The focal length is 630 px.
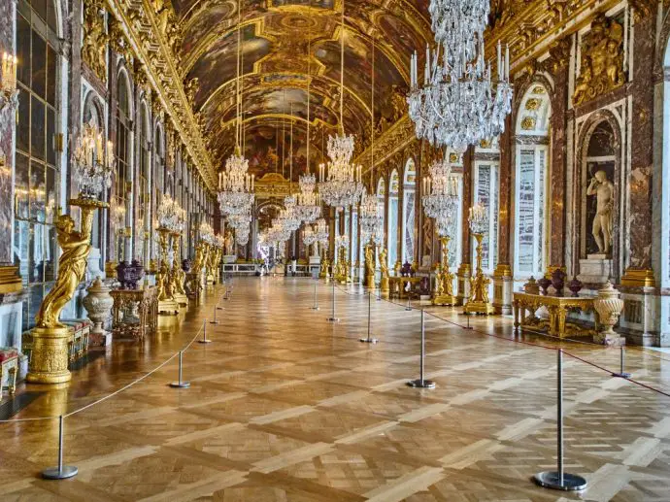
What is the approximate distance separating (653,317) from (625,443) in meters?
6.26

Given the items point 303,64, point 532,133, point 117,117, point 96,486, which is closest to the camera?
point 96,486

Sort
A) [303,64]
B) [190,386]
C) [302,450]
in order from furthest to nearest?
[303,64]
[190,386]
[302,450]

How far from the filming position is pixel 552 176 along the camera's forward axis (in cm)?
1379

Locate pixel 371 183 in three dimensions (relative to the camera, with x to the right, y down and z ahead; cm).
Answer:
(186, -347, 3209)

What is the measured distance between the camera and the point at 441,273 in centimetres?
1923

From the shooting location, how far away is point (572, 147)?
43.0 ft

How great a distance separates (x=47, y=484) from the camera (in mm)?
3797

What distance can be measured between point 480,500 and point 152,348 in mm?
6745

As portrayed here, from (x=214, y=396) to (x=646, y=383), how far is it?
15.9 ft

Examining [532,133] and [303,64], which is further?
[303,64]

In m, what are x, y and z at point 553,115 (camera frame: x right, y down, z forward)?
(4.82, -2.99, 13.87)

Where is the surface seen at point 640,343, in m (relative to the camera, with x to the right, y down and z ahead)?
(4.99, 1.51, 10.28)

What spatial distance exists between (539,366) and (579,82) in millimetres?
7171

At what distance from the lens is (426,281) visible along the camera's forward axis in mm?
21984

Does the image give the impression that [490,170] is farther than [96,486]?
Yes

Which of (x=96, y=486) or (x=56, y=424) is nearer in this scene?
(x=96, y=486)

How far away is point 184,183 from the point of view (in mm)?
27500

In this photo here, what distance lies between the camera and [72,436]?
15.6 ft

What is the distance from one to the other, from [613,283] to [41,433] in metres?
9.93

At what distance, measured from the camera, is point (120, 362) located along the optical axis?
8086 mm

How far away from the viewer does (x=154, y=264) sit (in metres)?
17.2

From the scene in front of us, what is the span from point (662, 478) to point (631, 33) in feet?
30.6
